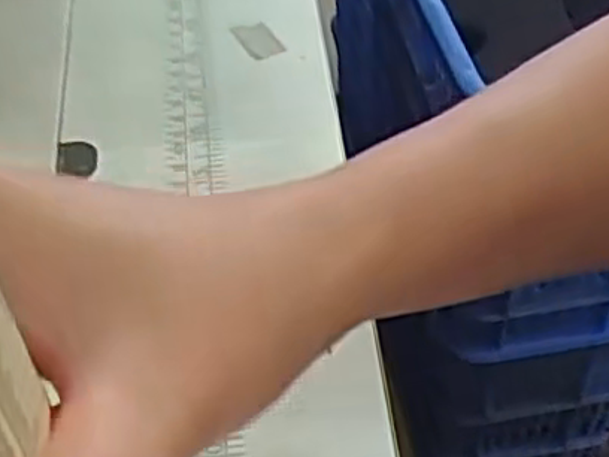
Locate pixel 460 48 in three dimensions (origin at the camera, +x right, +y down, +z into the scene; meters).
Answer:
(0.117, -0.133, 0.727)

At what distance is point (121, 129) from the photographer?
0.39 m

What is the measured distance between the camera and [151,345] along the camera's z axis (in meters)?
0.16

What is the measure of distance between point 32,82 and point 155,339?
267 millimetres

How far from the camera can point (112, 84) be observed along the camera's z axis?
0.41 meters

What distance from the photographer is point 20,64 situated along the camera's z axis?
16.25 inches

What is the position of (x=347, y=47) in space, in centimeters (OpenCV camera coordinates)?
(4.8, -20.4, 110.7)

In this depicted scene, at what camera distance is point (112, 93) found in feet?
1.32

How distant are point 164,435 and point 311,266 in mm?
56

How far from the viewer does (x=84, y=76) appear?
40.8cm

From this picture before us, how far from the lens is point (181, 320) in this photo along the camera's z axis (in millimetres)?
170

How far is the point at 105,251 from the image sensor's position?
17.4cm

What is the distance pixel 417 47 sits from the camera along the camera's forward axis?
2.827 feet

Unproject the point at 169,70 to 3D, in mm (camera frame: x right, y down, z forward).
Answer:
(-59, -67, 419)

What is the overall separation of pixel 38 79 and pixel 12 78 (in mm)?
10
